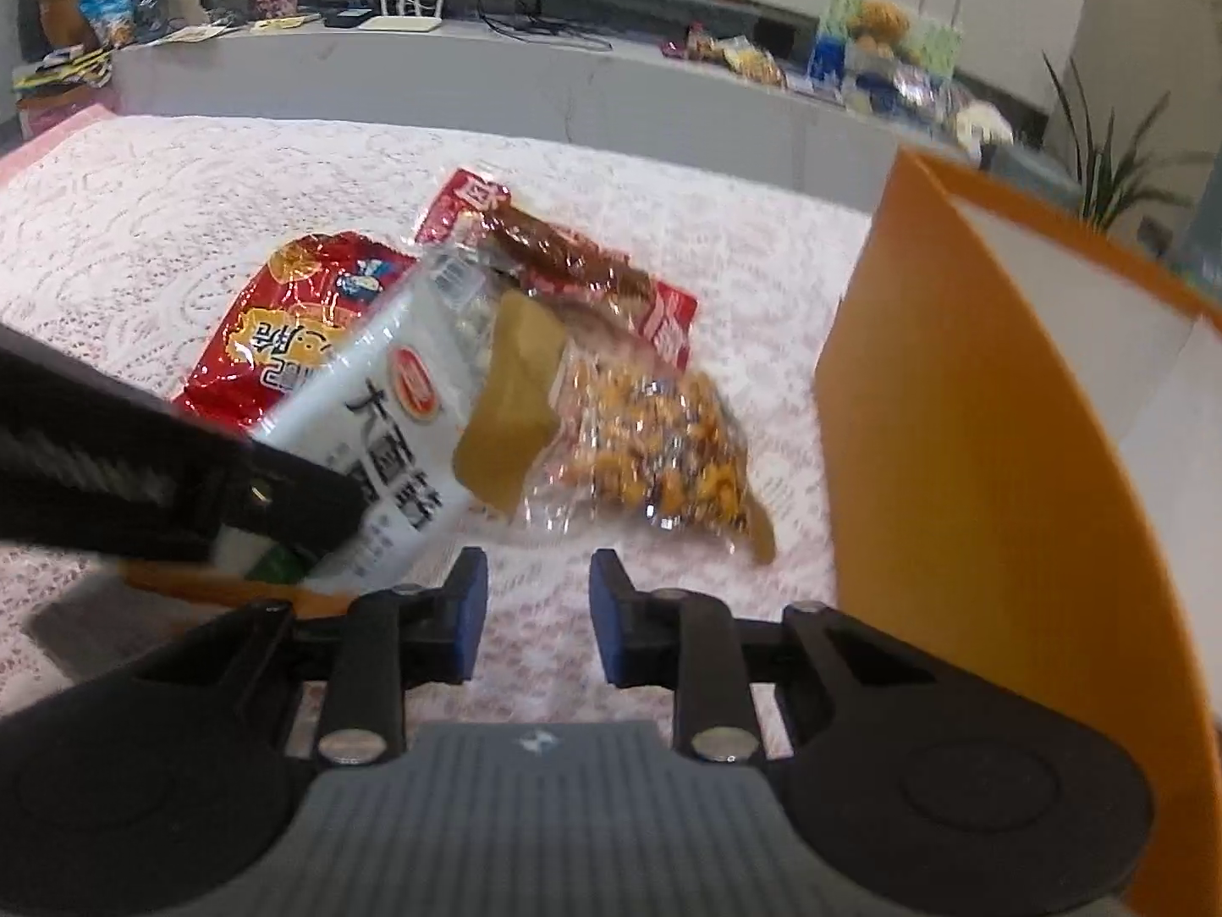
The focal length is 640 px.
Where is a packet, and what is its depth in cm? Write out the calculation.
Pixel: (557, 263)
Endpoints: (433, 201), (690, 325)
Span in the image = sqrt((690 - 433)^2 + (325 - 201)^2) = 285 px
True span: about 13.1 cm
Depth = focal length * true span / span in the image = 640 * 13.1 / 285 = 29.4 cm
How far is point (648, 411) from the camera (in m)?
0.23
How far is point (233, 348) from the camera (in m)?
0.21
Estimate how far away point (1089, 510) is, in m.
0.09
